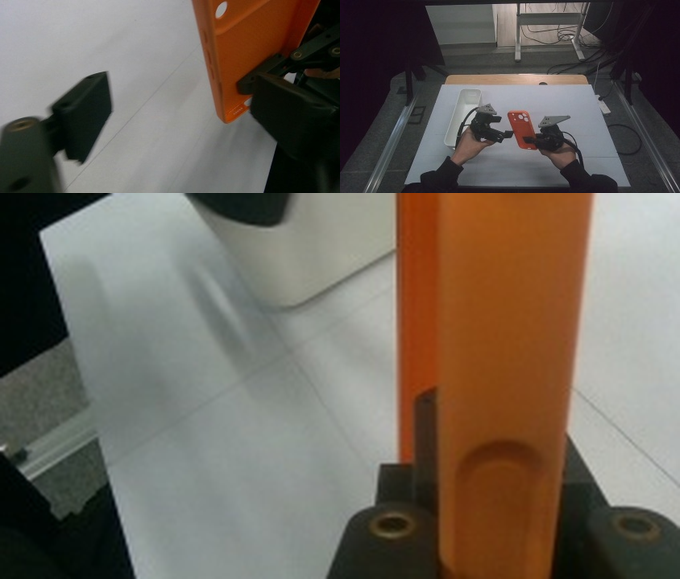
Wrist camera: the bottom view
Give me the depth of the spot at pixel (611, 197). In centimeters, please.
29.7cm
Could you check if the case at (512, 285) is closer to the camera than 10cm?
yes
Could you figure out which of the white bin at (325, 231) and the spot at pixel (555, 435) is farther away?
the white bin at (325, 231)
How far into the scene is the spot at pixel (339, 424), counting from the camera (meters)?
0.272m
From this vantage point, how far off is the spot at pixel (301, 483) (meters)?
0.261m
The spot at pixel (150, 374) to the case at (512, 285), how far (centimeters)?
31.0cm
